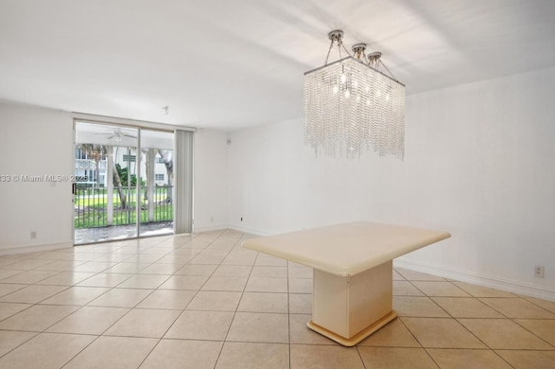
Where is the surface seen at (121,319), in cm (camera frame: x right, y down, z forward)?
(-131, 113, 222)

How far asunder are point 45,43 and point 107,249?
130 inches

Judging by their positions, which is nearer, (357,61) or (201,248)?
(357,61)

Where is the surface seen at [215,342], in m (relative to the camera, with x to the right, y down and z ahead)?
(-0.46, 1.14, 1.94)

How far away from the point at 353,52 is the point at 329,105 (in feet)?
1.75

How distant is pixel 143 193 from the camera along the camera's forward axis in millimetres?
6787

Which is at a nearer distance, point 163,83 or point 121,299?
point 121,299

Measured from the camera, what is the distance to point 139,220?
523 cm

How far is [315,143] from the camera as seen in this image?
2438 millimetres

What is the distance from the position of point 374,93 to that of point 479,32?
32.9 inches

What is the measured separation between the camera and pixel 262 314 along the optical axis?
2.36 m

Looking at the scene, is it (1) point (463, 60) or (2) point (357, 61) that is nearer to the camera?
(2) point (357, 61)

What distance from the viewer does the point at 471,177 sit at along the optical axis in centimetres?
311

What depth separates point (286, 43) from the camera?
7.21 ft

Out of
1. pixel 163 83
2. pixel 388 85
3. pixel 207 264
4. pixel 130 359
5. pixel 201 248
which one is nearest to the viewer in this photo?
pixel 130 359

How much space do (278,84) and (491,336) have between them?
120 inches

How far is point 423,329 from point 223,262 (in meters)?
2.52

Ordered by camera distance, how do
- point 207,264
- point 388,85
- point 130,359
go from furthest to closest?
point 207,264, point 388,85, point 130,359

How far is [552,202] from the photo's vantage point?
8.80 feet

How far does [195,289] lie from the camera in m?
2.87

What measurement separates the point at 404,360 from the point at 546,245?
6.91ft

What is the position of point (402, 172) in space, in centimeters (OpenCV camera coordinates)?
(167, -16, 361)

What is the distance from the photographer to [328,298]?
2.04 m
